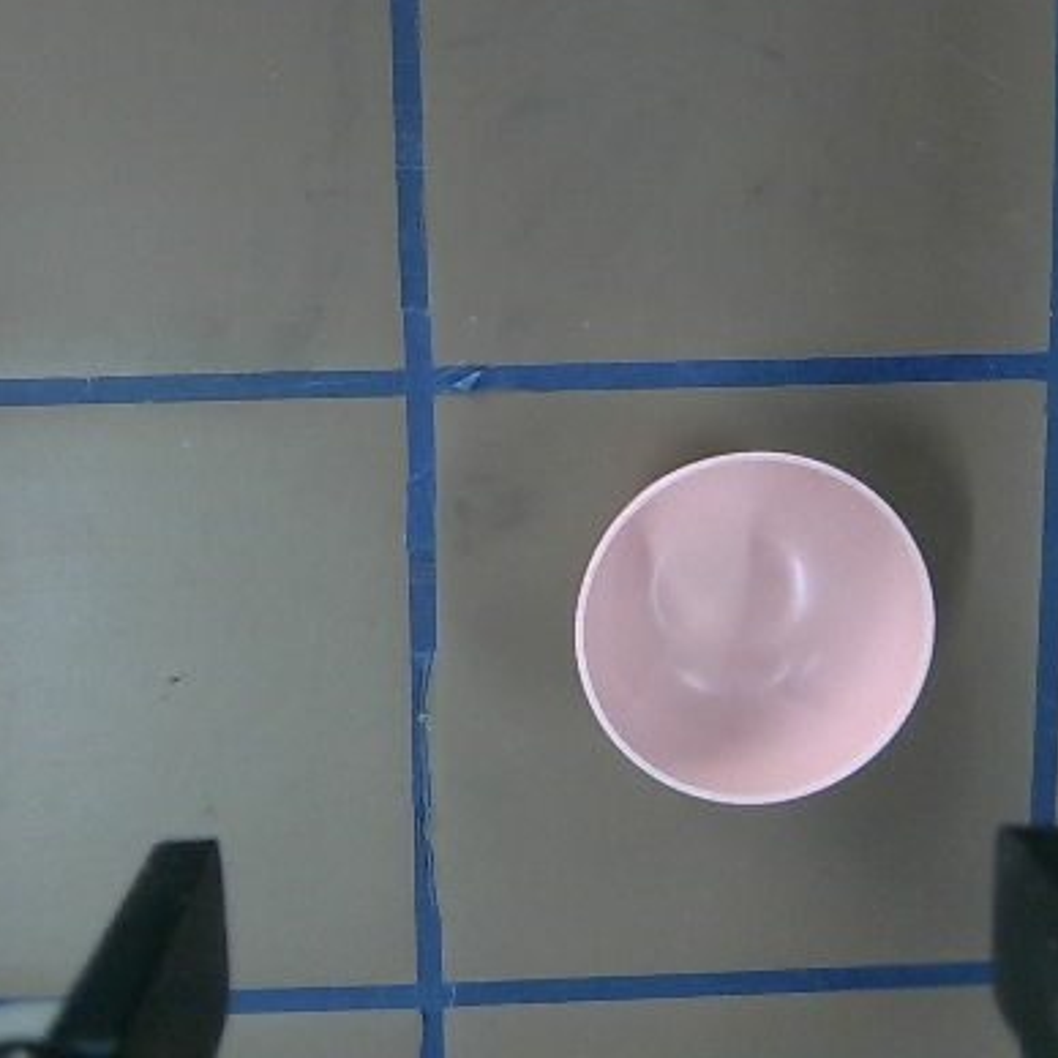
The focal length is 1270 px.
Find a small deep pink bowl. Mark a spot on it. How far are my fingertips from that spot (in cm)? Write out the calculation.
Where the fingertips would meet: pixel (601, 863), depth ~ 16.0 cm
Small deep pink bowl: pixel (753, 614), depth ~ 46.9 cm
Forward = object depth - fingertip depth = 46.9 - 16.0 = 30.9 cm
Right of the fingertips ~ 8.0 cm
Down from the fingertips ~ 1.9 cm
Total distance = sqrt(forward**2 + right**2 + down**2) = sqrt(30.9**2 + 8.0**2 + 1.9**2) = 32.0 cm
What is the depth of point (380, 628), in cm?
46.7
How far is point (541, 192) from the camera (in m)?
0.449
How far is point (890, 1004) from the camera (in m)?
0.494
